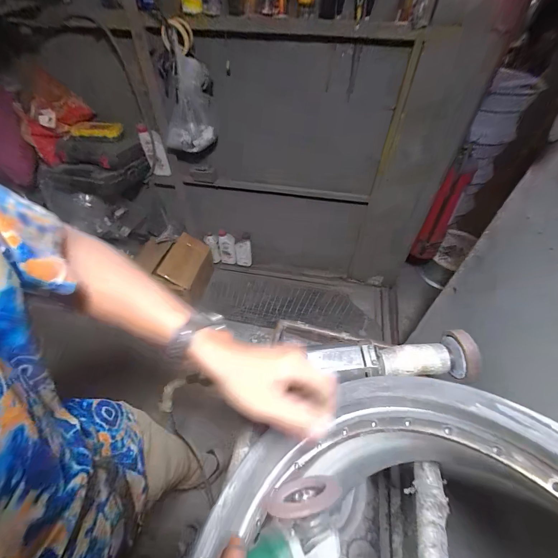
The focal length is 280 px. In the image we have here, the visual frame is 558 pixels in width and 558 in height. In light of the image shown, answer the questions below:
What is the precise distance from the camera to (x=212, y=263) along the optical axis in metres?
1.79

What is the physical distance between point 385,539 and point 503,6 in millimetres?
1774

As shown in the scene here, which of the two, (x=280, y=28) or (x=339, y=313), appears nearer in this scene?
(x=280, y=28)

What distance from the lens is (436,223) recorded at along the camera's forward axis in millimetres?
1422

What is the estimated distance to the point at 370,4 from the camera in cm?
82.3

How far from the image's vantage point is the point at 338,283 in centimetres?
176.1

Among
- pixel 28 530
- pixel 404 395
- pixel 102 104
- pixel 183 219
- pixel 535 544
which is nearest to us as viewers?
pixel 28 530

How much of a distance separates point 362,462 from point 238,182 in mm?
1284

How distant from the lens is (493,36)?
0.94m

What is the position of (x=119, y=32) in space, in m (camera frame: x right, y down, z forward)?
(-0.596, -0.920, 1.055)

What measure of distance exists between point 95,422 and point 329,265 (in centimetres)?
145.1

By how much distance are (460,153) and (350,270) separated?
0.80 metres

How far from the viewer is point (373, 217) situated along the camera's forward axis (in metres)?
1.51

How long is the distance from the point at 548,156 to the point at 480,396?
1.832 ft

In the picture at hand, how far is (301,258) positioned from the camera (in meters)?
1.75

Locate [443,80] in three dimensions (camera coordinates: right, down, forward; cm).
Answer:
(65.2, -79.1, 112.3)

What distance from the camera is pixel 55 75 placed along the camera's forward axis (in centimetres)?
122.9

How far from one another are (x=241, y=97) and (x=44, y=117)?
35.71 inches

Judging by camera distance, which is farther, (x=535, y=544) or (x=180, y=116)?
(x=180, y=116)

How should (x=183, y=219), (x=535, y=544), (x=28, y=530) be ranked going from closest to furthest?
(x=28, y=530)
(x=535, y=544)
(x=183, y=219)

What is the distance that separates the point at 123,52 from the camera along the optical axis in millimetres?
1106

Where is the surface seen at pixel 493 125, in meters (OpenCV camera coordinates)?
(1.038, -0.744, 1.367)

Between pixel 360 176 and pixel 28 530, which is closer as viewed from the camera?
pixel 28 530
